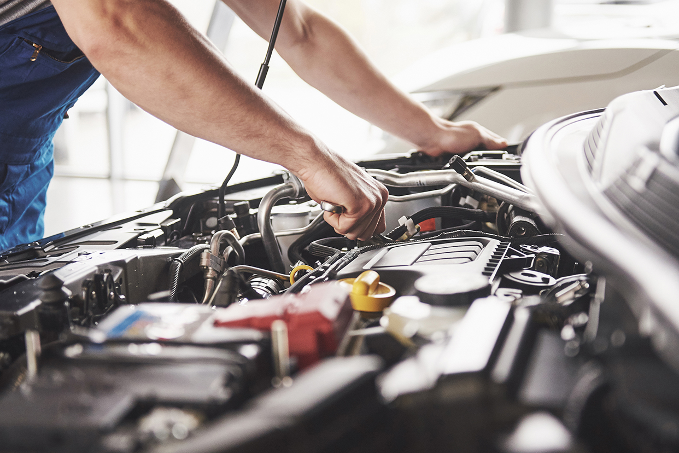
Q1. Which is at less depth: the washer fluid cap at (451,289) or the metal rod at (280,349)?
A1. metal rod

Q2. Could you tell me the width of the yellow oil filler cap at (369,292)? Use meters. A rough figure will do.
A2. 0.06

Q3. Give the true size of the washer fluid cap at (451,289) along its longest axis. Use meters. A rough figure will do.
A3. 0.08

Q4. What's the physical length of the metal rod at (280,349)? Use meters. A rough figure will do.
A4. 0.06

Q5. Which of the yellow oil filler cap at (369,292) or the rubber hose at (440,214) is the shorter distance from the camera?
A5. yellow oil filler cap

